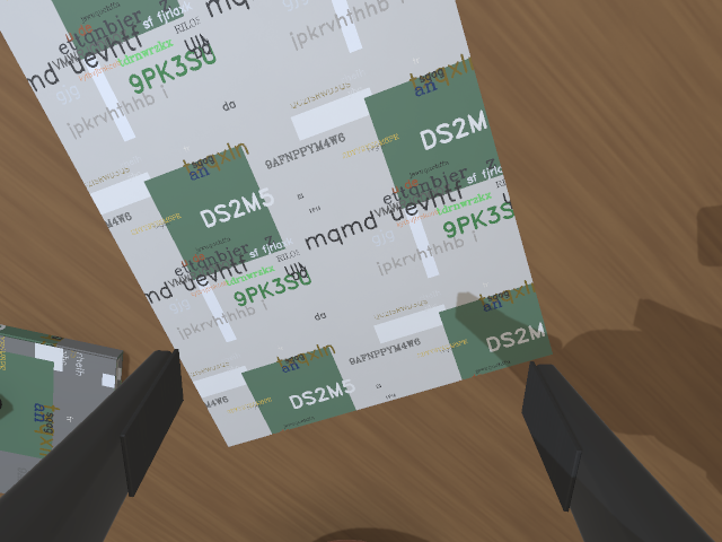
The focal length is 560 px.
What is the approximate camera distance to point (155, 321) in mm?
331

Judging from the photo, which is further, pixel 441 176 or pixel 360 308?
pixel 360 308

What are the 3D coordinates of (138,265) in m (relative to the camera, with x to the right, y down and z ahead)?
(-0.125, -0.003, 0.318)

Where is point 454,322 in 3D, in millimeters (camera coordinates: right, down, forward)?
(53, 29, 324)

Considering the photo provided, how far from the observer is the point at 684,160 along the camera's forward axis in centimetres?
28.6

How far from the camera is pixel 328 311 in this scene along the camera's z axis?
32.4 cm

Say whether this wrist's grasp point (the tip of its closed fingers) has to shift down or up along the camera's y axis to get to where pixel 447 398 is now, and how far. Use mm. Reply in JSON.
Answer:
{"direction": "down", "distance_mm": 51}

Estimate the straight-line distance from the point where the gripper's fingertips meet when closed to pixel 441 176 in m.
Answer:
0.182

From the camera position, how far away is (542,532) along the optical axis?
0.380 meters

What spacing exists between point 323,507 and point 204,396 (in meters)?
0.112

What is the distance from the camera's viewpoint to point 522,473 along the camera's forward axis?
36.3cm

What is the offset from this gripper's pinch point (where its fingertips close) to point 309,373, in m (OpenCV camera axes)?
(-0.029, 0.036, 0.208)

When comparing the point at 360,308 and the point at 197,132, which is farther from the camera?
the point at 360,308

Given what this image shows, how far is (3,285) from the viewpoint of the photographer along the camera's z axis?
1.069ft

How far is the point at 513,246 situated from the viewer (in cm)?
30.6

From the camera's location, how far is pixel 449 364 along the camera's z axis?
1.097 feet

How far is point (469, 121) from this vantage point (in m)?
0.282

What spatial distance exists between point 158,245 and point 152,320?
1.86 inches

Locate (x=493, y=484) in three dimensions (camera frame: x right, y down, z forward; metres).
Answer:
(0.086, 0.139, 0.367)

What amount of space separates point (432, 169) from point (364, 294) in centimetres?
7.9

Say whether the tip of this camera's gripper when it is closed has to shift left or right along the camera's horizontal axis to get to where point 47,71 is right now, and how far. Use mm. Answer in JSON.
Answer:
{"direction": "left", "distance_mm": 154}

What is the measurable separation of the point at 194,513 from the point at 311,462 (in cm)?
9.4

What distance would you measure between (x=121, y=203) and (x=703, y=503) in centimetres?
40.3

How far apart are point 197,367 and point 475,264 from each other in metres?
0.176
